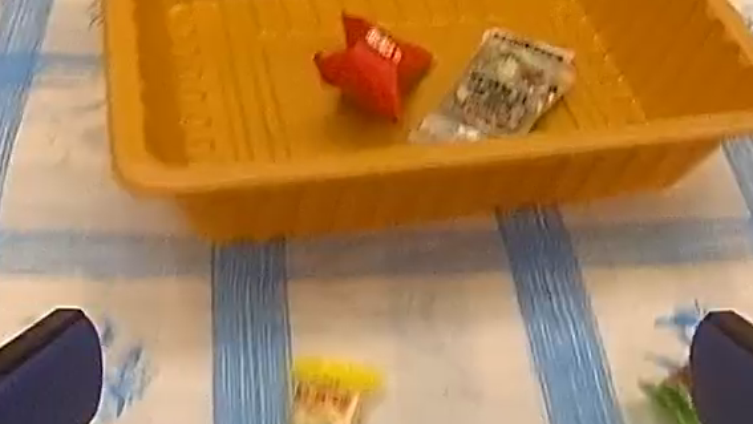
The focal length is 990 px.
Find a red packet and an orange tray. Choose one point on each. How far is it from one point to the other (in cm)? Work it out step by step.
Red packet: at (371, 65), depth ≈ 43.1 cm
Orange tray: at (209, 172), depth ≈ 32.9 cm
Offset across the image ≈ 6.4 cm
Depth offset = 43.1 - 32.9 = 10.2 cm
Total distance = √(offset across the image² + depth offset²) = √(6.4² + 10.2²) = 12.0 cm
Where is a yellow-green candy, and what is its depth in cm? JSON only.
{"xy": [328, 404], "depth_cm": 32.5}
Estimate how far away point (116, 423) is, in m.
0.320
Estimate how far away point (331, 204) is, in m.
0.375
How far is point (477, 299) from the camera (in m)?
0.380
